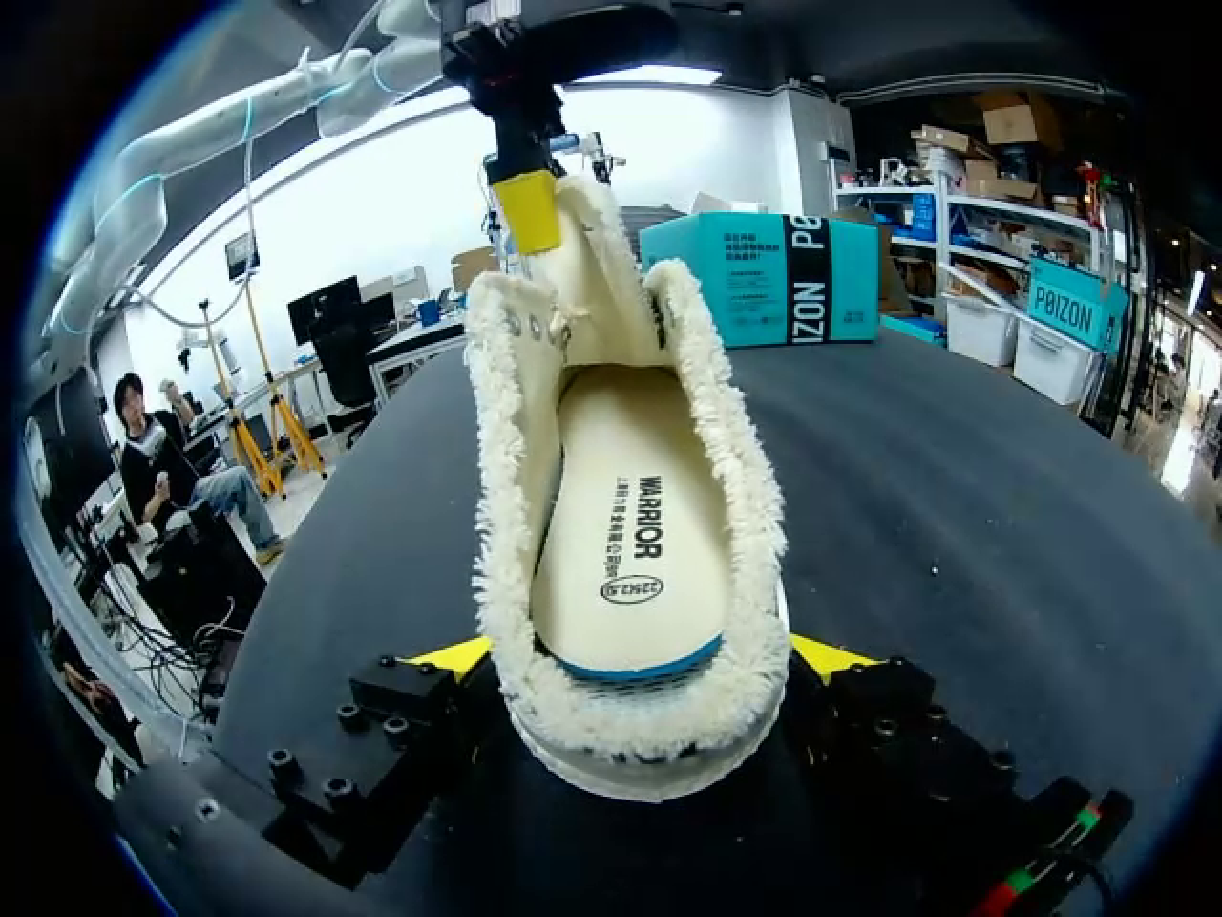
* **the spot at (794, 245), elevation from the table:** 11.1 centimeters.
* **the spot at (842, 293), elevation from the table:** 6.0 centimeters.
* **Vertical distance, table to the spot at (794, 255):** 10.1 centimeters.
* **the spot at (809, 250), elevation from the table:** 10.7 centimeters.
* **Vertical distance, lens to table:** 10.8 centimeters.
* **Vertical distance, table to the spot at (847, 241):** 12.3 centimeters.
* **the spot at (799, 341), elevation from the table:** 0.0 centimeters.
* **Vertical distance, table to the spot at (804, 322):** 2.6 centimeters.
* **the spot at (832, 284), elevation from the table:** 7.0 centimeters.
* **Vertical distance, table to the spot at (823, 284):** 7.0 centimeters.
